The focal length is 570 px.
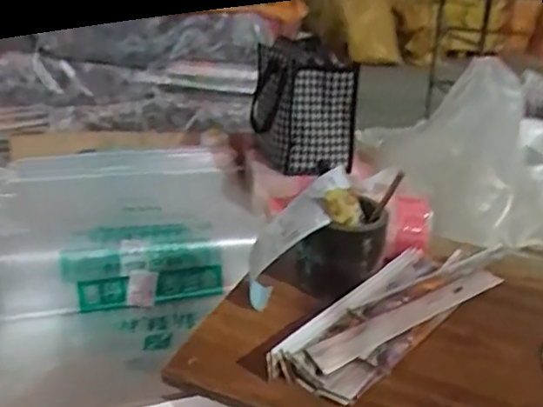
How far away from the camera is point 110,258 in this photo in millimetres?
1037

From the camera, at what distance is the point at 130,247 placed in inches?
41.47

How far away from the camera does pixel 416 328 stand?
0.56 meters

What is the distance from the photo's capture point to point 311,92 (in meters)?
1.24

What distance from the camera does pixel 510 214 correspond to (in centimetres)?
134.0

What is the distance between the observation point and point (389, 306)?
23.14 inches

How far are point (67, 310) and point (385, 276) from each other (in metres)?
0.65

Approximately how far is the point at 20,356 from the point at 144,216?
1.149ft

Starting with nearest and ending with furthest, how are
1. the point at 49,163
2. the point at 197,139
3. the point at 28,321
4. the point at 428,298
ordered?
the point at 428,298 < the point at 28,321 < the point at 49,163 < the point at 197,139

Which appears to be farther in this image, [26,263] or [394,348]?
[26,263]

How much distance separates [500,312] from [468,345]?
8.5 cm

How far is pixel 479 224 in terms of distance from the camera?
4.073 ft

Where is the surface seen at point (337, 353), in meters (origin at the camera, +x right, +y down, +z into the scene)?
(0.060, 0.137, 0.523)

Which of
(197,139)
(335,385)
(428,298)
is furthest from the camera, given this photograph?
(197,139)

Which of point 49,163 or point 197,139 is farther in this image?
point 197,139

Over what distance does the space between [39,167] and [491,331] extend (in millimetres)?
993

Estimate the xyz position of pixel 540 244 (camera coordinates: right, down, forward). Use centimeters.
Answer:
(65.8, 10.1, 140.0)

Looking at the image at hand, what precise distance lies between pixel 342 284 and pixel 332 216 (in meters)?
0.07

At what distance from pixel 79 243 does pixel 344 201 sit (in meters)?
0.61

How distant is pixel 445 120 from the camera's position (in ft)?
4.15

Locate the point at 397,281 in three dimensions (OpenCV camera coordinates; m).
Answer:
(0.140, 0.087, 0.638)

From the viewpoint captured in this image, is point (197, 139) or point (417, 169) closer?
point (417, 169)

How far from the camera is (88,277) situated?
41.46 inches
